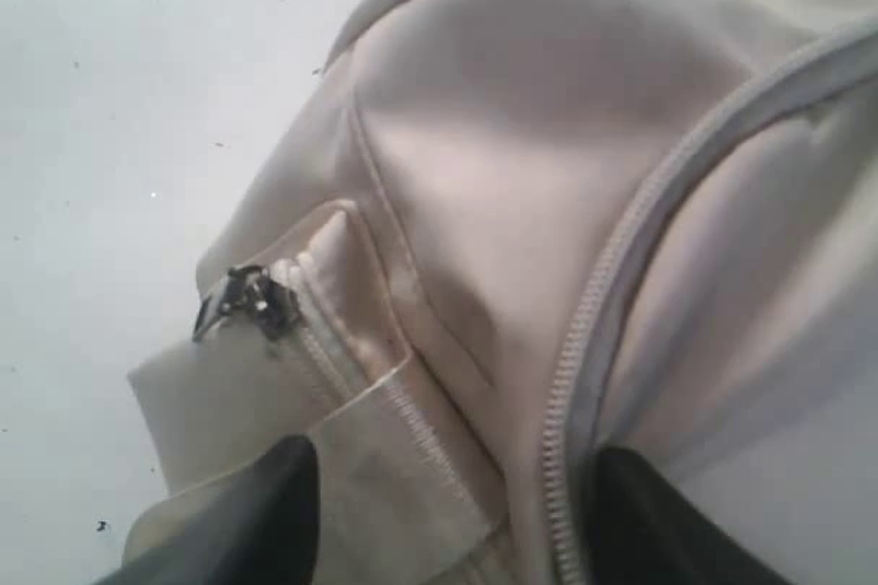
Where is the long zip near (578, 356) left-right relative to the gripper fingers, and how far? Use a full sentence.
Measured left/right from the fingertips, the long zip near (578, 356) sits 1.9 cm right.
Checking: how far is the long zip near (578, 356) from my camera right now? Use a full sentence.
The range from the camera to the long zip near (578, 356) is 11.3 cm.
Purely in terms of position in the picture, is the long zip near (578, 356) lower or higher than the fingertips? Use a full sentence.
The long zip near (578, 356) is higher in the picture.
